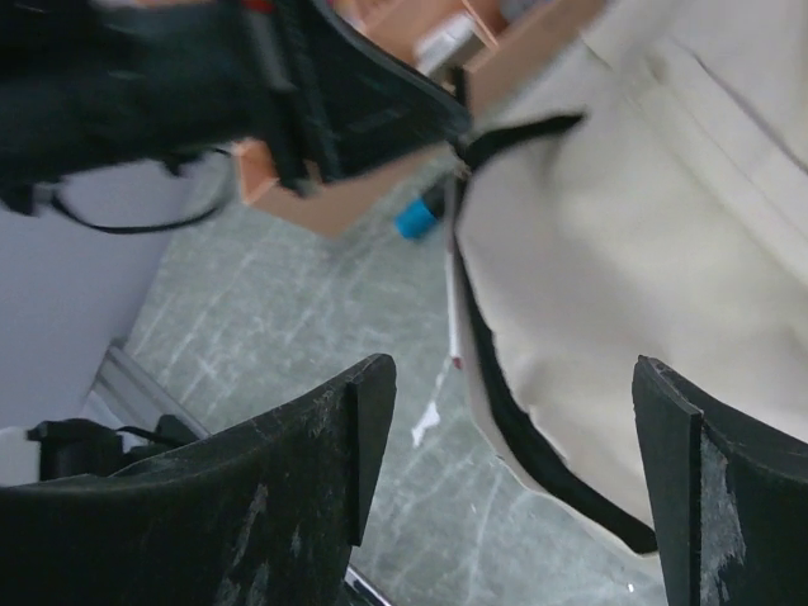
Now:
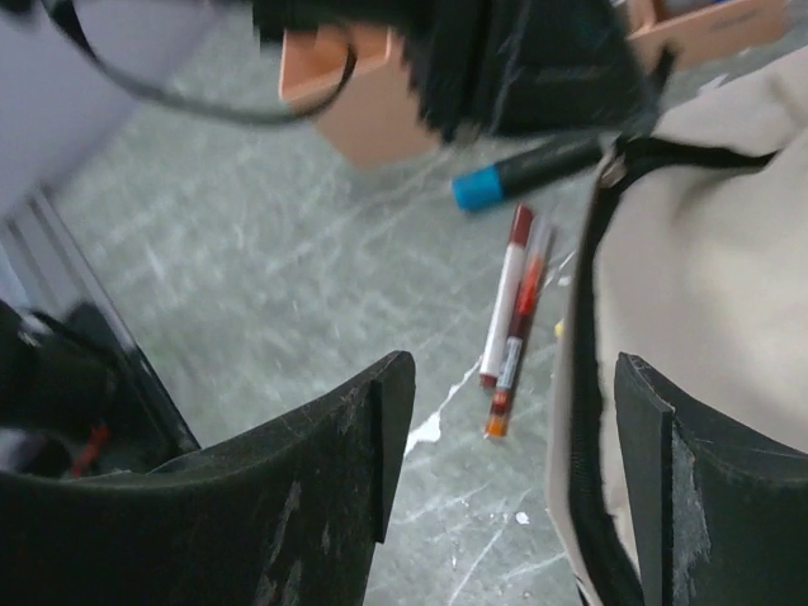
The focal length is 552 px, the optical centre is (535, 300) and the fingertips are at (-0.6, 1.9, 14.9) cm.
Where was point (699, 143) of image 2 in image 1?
[534, 120]
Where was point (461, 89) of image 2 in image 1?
[292, 158]
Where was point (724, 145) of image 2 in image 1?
[554, 113]
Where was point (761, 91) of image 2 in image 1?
[585, 60]
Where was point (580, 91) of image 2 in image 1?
[394, 125]
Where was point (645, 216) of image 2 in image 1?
[503, 192]
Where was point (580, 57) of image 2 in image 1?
[386, 103]
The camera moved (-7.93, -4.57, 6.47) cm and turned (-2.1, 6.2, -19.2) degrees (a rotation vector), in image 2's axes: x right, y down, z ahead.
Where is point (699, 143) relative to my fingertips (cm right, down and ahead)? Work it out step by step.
In image 1: (534, 120)
Lens distortion: small
With the camera's turn undone = (534, 120) rotated by (2.1, -6.2, 19.2) degrees = (538, 98)
Disparity in x = 538 - 699 = -161 px
Pixels from centre = 538 - 535 = 3 px
Depth = (focal length * move right - pixels from centre * move ahead) / disparity = (552 * (-7.93) - 3 * 6.47) / (-161) = (-4377.36 - 19.41) / (-161) = -4396.77 / (-161) = 27.3 cm
Right of the camera = (x - centre x) * depth / focal length = (699 - 535) * 27.3 / 552 = 8.1 cm
Down from the camera = (y - centre y) * depth / focal length = (143 - 300) * 27.3 / 552 = -7.8 cm
Offset = (right, down, depth) - fingertips = (8.1, -7.8, 27.3) - (-0.6, 1.9, 14.9) = (8.7, -9.7, 12.4) cm
Between the fingers? no
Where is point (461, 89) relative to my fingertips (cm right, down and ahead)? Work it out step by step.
In image 1: (292, 158)
Lens distortion: small
With the camera's turn undone = (292, 158) rotated by (2.1, -6.2, 19.2) degrees = (283, 41)
Disparity in x = 283 - 461 = -178 px
Pixels from centre = 283 - 535 = -252 px
Depth = (focal length * move right - pixels from centre * move ahead) / disparity = (552 * (-7.93) - (-252) * 6.47) / (-178) = (-4377.36 - (-1630.44)) / (-178) = -2746.92 / (-178) = 15.4 cm
Right of the camera = (x - centre x) * depth / focal length = (461 - 535) * 15.4 / 552 = -2.1 cm
Down from the camera = (y - centre y) * depth / focal length = (89 - 300) * 15.4 / 552 = -5.9 cm
Offset = (right, down, depth) - fingertips = (-2.1, -5.9, 15.4) - (-0.6, 1.9, 14.9) = (-1.5, -7.8, 0.5) cm
Between the fingers? no
